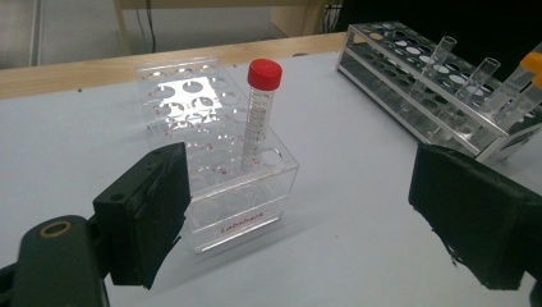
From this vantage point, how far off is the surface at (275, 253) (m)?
0.222 m.

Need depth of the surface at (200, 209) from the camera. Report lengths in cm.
17.6 cm.

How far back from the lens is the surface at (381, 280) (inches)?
8.6 in.

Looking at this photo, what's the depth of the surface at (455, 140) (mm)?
302 mm.

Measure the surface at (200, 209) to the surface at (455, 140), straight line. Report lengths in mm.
282 mm.

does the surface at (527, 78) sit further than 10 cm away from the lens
Yep.

